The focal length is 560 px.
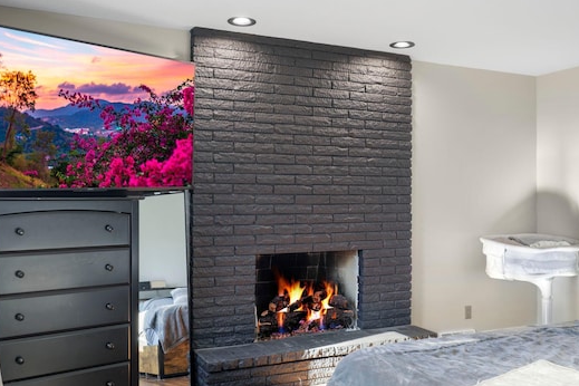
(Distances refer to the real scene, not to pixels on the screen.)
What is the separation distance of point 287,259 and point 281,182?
593 mm

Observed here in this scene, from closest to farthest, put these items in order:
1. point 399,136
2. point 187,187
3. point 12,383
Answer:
point 12,383, point 187,187, point 399,136

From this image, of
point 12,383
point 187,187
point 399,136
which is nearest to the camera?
point 12,383

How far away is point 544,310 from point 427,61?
2155 millimetres

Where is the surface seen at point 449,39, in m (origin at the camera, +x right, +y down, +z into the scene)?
(1.09, -1.05, 3.88)

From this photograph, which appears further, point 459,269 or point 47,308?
point 459,269

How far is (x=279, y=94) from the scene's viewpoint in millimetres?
3915

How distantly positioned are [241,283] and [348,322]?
0.98 meters

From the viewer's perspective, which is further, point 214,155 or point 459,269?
point 459,269

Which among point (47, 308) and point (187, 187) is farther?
point (187, 187)

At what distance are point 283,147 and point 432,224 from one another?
1.47 metres

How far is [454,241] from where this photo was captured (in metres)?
4.65

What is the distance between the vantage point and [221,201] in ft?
12.2

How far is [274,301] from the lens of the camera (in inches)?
160

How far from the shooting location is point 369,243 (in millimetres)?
4242

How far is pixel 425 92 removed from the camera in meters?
4.52

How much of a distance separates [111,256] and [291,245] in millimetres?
1327

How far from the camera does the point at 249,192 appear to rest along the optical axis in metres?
3.81

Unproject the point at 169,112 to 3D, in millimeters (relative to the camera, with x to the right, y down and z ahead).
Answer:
(-763, -512, 3575)

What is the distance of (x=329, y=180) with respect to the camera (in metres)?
4.08

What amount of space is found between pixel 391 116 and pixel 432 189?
0.71 m

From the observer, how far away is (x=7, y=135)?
3.02 meters

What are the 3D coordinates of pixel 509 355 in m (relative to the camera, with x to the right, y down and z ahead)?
(0.88, 0.65, 2.26)
